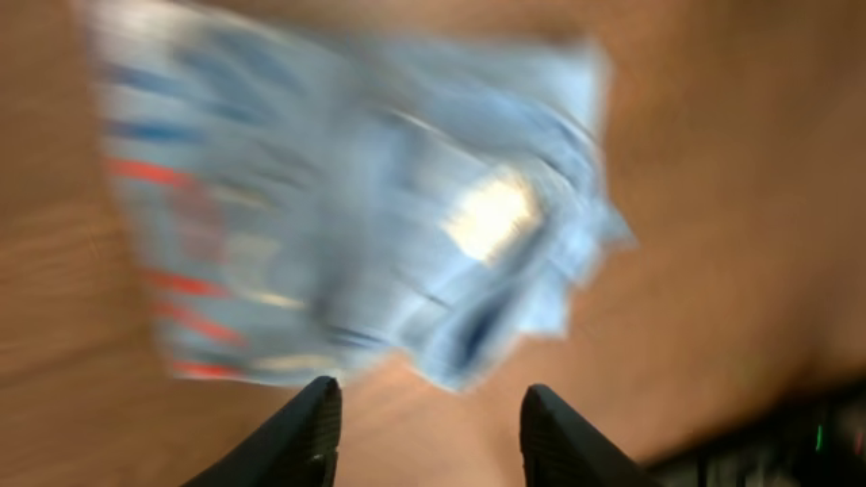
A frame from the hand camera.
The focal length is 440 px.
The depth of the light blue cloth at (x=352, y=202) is 9.5 in.
